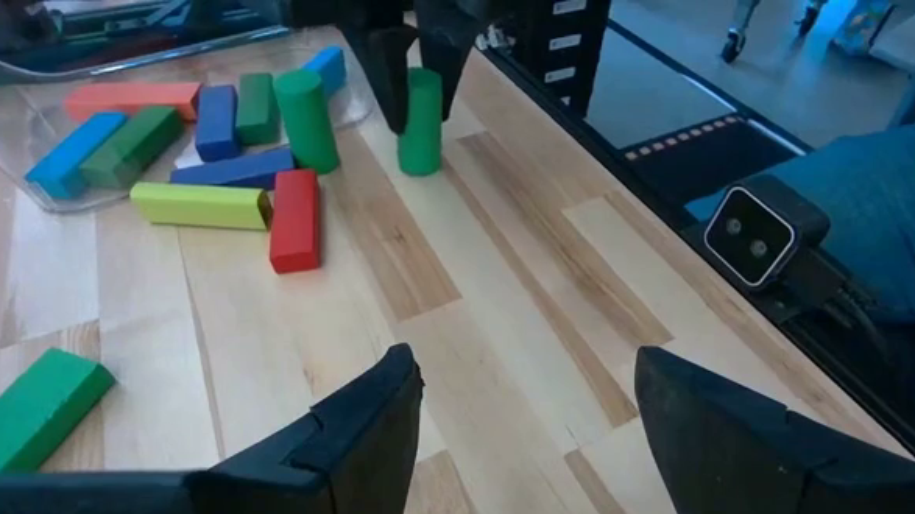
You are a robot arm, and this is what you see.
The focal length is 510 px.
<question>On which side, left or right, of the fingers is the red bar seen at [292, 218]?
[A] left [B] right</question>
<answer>[A] left</answer>
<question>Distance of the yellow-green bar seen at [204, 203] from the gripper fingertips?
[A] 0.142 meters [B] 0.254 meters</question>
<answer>[B] 0.254 meters</answer>
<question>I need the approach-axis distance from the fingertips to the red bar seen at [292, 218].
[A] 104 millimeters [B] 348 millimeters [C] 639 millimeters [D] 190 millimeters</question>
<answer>[D] 190 millimeters</answer>
